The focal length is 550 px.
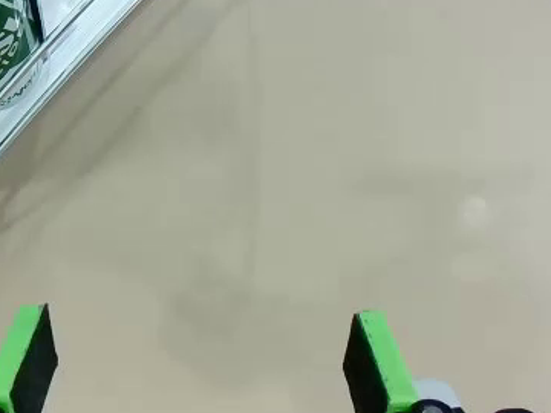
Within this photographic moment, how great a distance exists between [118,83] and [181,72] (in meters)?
0.03

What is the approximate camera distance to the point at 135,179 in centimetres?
26.0

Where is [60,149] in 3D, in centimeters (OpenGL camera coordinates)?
(-10.3, 2.7, -25.0)

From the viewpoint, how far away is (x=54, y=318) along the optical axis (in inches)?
9.58

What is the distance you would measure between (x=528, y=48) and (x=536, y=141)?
0.216 feet

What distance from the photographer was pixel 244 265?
0.27m

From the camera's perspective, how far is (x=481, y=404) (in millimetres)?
312

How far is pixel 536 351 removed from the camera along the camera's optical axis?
1.076 ft

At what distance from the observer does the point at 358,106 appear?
11.80 inches

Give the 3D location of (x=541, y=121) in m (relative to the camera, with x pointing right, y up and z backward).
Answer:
(0.183, 0.054, -0.343)

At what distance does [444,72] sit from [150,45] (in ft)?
0.58

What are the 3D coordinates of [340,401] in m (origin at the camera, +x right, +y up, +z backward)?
(0.037, -0.104, -0.283)

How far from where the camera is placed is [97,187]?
10.01 inches

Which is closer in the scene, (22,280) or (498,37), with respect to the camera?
(22,280)

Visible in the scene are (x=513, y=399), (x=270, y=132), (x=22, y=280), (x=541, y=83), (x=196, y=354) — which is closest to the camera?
(x=22, y=280)

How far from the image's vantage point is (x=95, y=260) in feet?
0.82

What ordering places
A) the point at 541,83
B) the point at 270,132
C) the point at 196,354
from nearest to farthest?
1. the point at 196,354
2. the point at 270,132
3. the point at 541,83

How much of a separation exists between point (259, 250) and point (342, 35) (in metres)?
0.13

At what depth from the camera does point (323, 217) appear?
0.29m

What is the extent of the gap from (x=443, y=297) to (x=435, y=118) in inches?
4.07

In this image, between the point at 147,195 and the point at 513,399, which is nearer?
the point at 147,195
